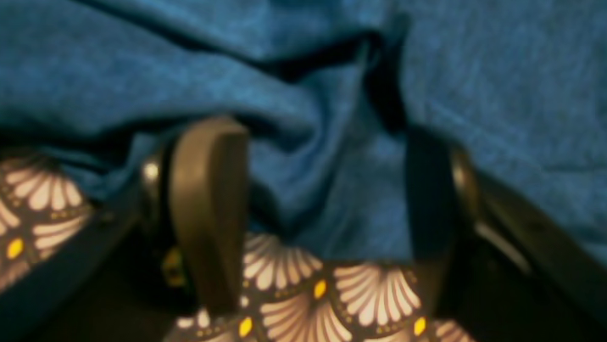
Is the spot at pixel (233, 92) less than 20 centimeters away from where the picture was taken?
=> Yes
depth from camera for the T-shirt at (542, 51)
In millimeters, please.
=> 174
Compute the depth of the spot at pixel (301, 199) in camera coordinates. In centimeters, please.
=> 14.8
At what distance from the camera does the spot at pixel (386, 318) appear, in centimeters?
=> 16.4
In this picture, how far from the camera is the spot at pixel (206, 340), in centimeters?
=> 15.5
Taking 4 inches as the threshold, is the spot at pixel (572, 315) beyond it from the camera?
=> No
